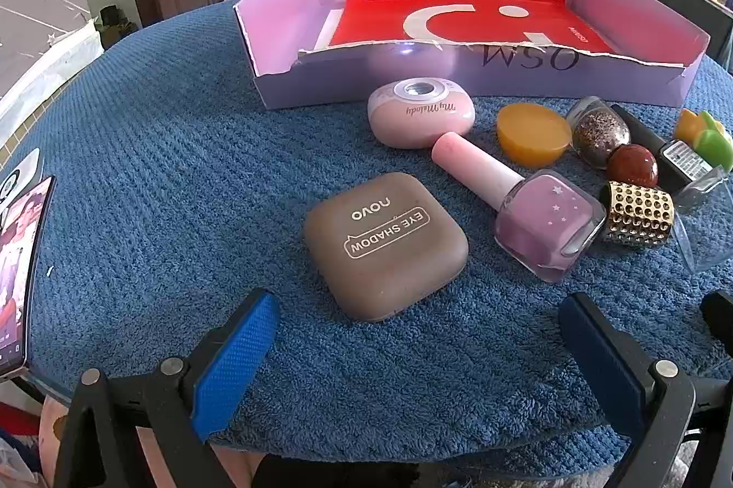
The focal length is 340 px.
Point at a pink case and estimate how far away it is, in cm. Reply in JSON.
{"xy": [420, 113], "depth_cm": 14.8}
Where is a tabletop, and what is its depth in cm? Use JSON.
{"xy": [145, 177], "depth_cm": 15.2}
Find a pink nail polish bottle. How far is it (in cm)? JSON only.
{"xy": [530, 205], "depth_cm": 11.7}
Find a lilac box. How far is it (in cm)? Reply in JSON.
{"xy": [475, 12], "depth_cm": 30.5}
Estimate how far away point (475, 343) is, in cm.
10.2
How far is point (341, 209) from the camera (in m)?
0.12
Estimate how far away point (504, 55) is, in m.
0.16
